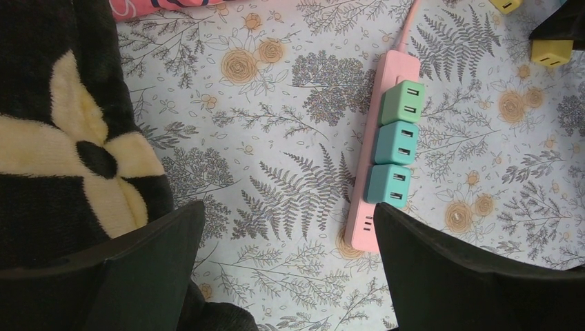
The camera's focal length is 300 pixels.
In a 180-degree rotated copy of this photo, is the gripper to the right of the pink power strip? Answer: yes
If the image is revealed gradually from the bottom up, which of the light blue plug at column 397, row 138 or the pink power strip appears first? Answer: the light blue plug
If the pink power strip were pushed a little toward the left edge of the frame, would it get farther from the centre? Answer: no
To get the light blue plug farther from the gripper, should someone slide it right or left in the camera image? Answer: right
